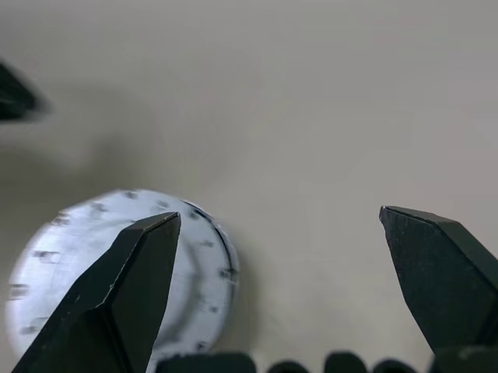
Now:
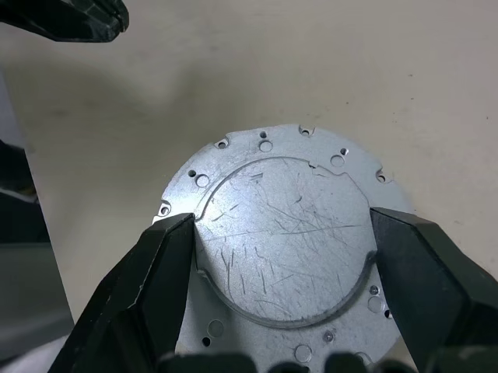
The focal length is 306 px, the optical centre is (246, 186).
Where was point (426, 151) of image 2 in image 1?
[267, 206]
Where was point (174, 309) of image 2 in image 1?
on the gripper
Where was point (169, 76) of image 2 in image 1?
[78, 164]
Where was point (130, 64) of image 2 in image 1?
[47, 156]
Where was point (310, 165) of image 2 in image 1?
hidden
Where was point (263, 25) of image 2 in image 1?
[153, 123]
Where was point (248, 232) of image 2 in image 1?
hidden
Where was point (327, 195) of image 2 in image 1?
hidden
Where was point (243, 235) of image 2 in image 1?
hidden
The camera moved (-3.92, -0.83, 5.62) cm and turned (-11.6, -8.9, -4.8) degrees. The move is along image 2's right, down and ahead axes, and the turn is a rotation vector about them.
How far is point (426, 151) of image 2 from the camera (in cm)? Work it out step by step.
Match in image 1: (267, 206)
Lens distortion: small
Without the rotation = (267, 206) rotated by (11.6, 8.9, 4.8) degrees = (317, 147)
Parallax in x = 317 - 426 = -109 px
Pixels from centre = 317 - 246 = 71 px
Depth = (focal length * move right - pixels from centre * move ahead) / parallax = (306 * (-3.92) - 71 * 5.62) / (-109) = (-1199.52 - 399.02) / (-109) = -1598.54 / (-109) = 14.7 cm
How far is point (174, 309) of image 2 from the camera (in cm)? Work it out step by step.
Match in image 1: it moves with the camera, so can't triangulate
Estimated depth: about 7.9 cm
